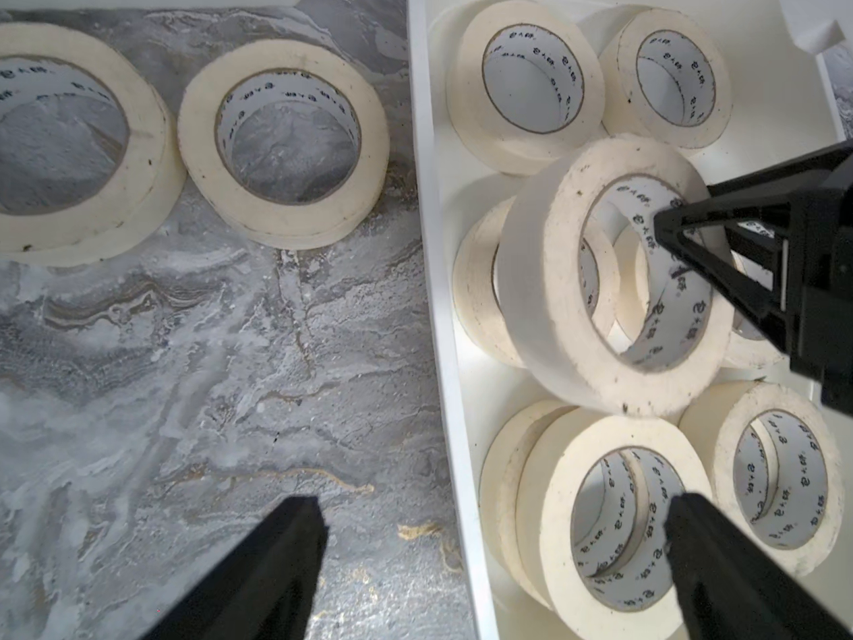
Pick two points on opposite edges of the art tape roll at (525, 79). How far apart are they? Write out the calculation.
Real size ≈ 12.0 cm
Edges: (452, 122), (589, 45)
Size in the image = sqrt((589 - 452)^2 + (122 - 45)^2) = 157 px
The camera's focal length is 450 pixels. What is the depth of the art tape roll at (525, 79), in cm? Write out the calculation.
Depth = focal length * real size / size in the image = 450 * 12.0 / 157 = 34.4 cm
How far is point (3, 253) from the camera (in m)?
0.217
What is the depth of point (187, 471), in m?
0.254
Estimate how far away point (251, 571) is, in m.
0.074
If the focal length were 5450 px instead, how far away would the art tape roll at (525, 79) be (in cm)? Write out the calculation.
Depth = focal length * real size / size in the image = 5450 * 12.0 / 157 = 416.6 cm
